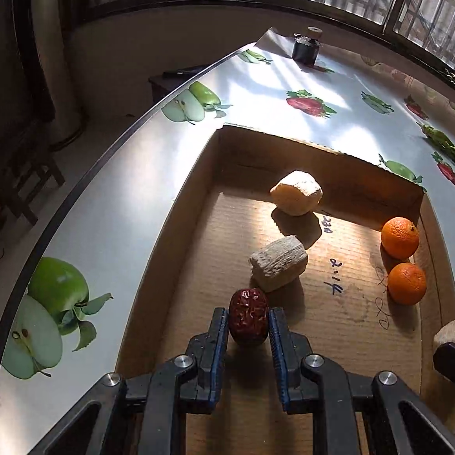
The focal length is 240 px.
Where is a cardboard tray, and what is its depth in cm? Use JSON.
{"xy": [248, 448], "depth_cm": 10.4}
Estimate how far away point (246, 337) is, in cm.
11.2
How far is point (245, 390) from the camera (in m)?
0.122
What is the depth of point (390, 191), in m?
0.195
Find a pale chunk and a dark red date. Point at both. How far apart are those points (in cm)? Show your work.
Pale chunk: at (296, 195), depth ≈ 16.6 cm
Dark red date: at (248, 329), depth ≈ 11.1 cm
Difference across the image ≈ 8.4 cm
Depth difference = 16.6 - 11.1 = 5.5 cm
Straight-line distance = √(difference across the image² + depth difference²) = √(8.4² + 5.5²) = 10.0 cm
